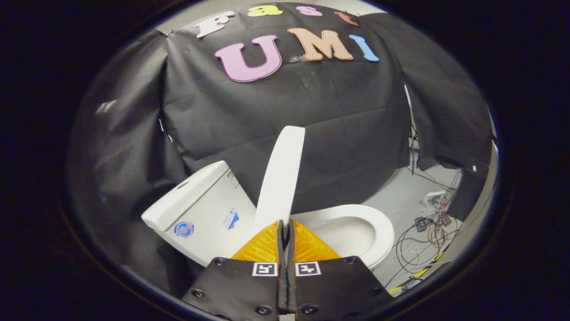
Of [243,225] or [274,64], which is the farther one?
[274,64]

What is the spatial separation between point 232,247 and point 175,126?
649mm

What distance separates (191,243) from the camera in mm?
220

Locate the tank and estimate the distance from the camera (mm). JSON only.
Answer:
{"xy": [196, 207], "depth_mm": 276}

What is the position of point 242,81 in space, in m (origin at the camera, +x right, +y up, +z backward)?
(-0.211, 0.446, -0.543)

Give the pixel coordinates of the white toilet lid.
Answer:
(281, 178)

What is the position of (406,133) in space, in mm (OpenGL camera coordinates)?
(886, 282, -802)

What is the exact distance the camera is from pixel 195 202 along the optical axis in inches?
11.03

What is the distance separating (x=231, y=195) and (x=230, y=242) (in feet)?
0.547

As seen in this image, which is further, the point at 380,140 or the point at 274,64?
the point at 380,140

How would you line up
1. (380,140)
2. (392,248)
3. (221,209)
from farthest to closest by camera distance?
(380,140)
(392,248)
(221,209)

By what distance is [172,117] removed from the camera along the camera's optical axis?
50.7 cm

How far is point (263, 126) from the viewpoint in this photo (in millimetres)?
632

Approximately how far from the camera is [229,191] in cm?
42.3

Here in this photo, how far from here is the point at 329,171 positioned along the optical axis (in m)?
0.759

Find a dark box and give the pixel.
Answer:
[467,191]

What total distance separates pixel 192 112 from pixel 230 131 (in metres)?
0.237

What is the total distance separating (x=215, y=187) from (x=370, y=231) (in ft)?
1.579

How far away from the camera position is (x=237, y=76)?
20.69 inches

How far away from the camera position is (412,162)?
0.989 m
